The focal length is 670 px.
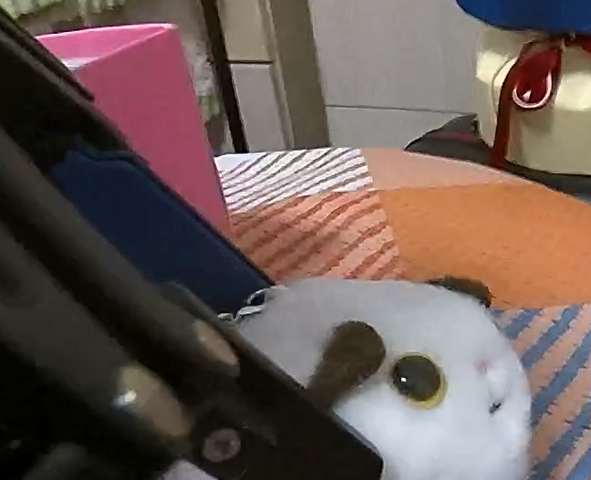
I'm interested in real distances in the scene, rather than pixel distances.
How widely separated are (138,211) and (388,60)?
81.4 centimetres

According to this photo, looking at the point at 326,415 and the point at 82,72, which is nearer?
the point at 326,415

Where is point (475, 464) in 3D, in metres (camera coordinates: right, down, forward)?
(0.032, 0.040, 0.114)

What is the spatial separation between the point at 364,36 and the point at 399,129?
0.140 meters

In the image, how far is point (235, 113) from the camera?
2.644 ft

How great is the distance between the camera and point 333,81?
0.962m

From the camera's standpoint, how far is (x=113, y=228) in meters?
0.134

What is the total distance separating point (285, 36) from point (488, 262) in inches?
37.38

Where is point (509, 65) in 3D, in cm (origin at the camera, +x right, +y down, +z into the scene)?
(19.3, -16.6, 59.4)

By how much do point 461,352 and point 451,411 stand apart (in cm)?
1.3

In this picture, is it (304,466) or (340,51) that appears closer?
(304,466)

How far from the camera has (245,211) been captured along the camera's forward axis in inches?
13.65

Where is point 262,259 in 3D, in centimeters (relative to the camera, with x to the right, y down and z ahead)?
(-1.5, 0.9, 30.0)

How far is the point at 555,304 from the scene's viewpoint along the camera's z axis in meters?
0.244

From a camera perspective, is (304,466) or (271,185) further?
(271,185)

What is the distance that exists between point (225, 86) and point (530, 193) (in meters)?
0.516

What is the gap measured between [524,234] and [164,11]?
0.994 m

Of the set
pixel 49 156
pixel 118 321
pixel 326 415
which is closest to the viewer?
pixel 118 321

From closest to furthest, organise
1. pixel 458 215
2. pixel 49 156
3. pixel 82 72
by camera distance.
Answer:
pixel 49 156, pixel 82 72, pixel 458 215

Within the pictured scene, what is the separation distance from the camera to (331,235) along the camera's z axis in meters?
0.307

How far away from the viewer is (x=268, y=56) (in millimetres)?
1152

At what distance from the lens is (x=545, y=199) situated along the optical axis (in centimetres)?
33.0

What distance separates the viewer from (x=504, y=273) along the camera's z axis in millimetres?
268
